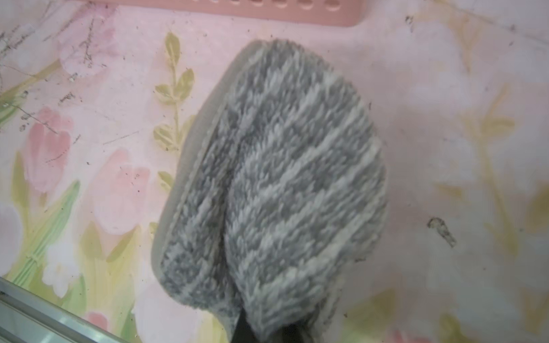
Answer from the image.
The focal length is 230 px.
1. camera to pixel x=442, y=118 distance pls
Answer in a sentence.
From where the picture was taken, pixel x=442, y=118 is about 13.6cm away.
2. I need the actual distance from pixel x=114, y=193 to pixel x=148, y=72, not the on-screen one. Answer in a sentence.
The vector from pixel x=114, y=193 to pixel x=148, y=72 has a length of 9.7cm.
3. What's the range from the camera to pixel x=148, y=72? Answer in a sentence.
In camera coordinates, pixel x=148, y=72 has a depth of 18.0cm.
